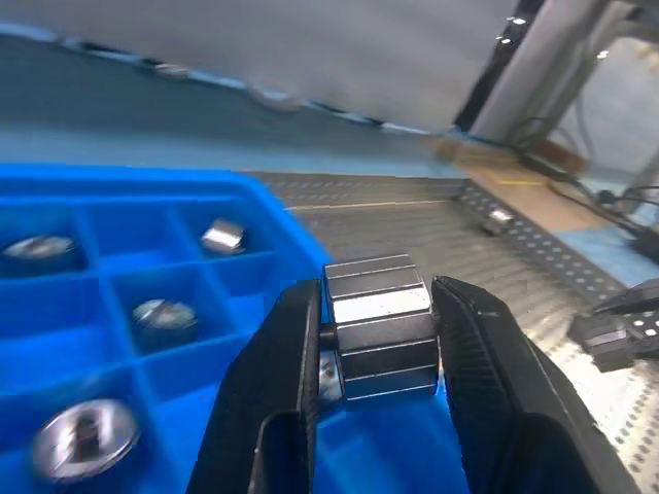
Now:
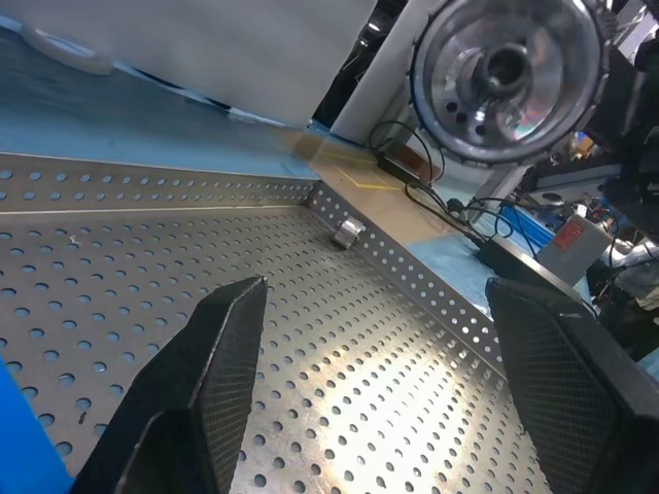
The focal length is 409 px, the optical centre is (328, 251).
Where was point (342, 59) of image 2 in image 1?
[480, 67]
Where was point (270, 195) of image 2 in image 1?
[425, 192]
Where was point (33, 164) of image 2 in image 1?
[288, 177]
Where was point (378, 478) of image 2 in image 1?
hidden
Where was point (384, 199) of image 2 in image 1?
[527, 193]
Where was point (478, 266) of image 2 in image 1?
[633, 255]
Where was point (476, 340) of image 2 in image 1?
hidden
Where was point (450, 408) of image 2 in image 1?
hidden
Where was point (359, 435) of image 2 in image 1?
hidden
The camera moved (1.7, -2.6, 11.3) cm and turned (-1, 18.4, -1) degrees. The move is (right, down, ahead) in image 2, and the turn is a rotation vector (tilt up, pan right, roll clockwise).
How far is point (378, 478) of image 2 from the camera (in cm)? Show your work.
In image 1: hidden, so can't triangulate
Depth by eye ~ 22.3 cm
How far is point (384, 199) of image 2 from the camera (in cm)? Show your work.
In image 1: (527, 193)
Lens distortion: small
Without the rotation = (527, 193) rotated by (1, -18.4, 1) degrees = (383, 193)
Shift in y = 193 - 199 = -6 px, too small to triangulate
Depth by eye ~ 76.2 cm
